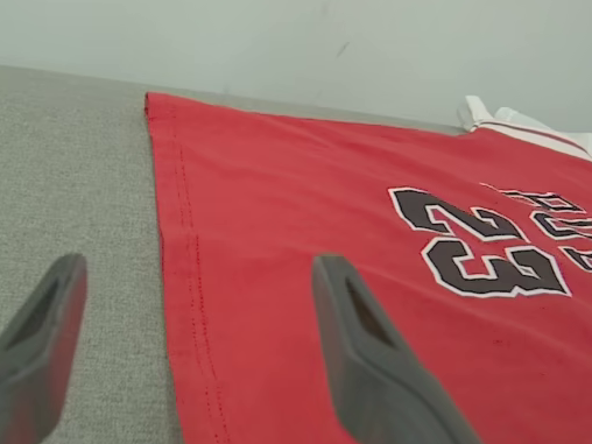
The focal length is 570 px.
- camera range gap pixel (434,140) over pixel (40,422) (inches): 14.1
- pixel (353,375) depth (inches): 3.3
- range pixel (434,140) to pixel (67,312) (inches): 15.0
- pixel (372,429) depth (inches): 3.2
